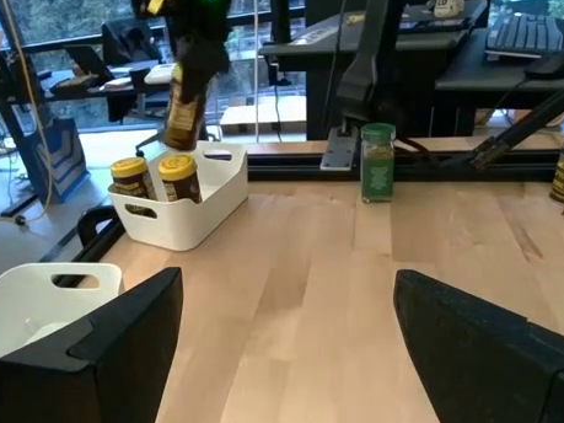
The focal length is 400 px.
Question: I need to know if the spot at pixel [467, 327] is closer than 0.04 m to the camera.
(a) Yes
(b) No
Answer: b

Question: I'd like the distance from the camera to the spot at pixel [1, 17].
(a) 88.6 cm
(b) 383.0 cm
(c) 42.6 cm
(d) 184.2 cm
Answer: d

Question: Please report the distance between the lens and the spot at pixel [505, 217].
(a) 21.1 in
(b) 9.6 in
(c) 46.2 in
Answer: a

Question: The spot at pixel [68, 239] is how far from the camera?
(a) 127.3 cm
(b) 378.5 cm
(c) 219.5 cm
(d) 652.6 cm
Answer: c

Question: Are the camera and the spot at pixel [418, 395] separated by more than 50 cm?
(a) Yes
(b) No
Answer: b

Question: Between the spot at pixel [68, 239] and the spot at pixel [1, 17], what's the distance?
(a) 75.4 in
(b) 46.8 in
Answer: b

